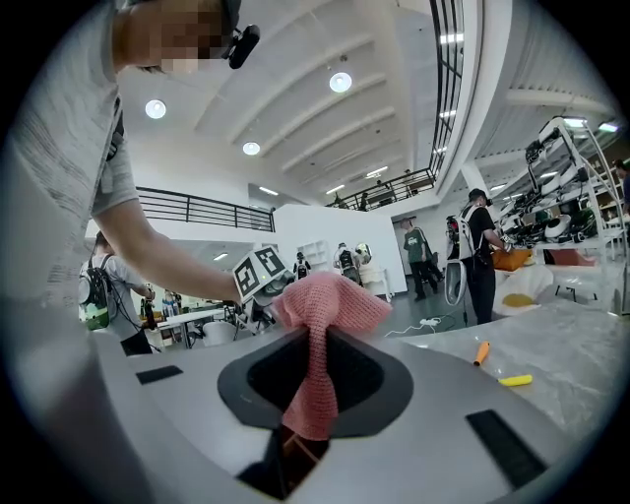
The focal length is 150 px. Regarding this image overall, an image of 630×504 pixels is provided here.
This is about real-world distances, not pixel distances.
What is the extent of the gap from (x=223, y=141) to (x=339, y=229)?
5.440 meters

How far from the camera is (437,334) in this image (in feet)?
1.364

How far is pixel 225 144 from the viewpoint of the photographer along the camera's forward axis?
14.151 ft

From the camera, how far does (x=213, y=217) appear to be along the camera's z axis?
391.2 cm

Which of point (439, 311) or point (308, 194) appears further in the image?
point (308, 194)

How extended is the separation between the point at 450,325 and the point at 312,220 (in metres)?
4.176

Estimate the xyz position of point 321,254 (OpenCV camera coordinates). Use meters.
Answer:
(0.088, 0.044, 4.427)

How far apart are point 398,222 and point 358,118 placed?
4.397 metres

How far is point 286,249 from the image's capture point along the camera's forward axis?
5112 millimetres

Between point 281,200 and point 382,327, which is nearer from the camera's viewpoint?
point 382,327

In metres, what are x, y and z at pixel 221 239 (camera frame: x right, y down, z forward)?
(-2.825, -0.391, 3.900)

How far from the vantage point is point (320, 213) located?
4.455 meters

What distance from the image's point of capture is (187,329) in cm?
140.8

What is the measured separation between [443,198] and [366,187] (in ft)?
15.705

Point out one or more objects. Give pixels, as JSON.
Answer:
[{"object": "cloth", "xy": [323, 320]}]

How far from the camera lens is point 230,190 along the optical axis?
14.807 feet

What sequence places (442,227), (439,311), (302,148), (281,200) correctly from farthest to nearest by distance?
(281,200), (302,148), (442,227), (439,311)

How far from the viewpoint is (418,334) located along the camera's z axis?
1532mm
